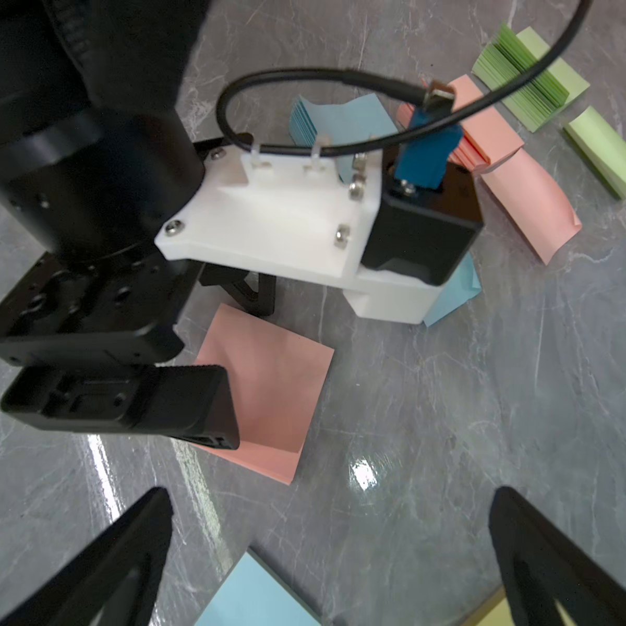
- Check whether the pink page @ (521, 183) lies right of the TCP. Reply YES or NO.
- YES
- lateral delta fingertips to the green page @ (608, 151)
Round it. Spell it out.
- nine inches to the right
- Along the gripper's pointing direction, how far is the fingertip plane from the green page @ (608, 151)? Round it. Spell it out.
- ten inches
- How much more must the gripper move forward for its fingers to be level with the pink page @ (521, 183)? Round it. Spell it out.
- nine inches
